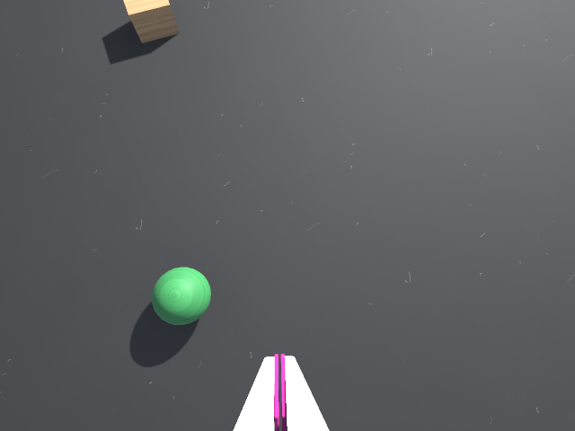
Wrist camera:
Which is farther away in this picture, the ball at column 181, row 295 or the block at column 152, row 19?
the block

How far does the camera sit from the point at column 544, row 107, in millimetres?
Approximately 321 millimetres.

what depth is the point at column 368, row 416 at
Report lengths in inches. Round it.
Roughly 10 inches.

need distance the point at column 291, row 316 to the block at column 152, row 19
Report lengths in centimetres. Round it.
They're about 28 centimetres apart.

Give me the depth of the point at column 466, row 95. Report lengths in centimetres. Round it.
I'd say 32 centimetres.

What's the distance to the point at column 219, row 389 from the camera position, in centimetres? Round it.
24 centimetres.

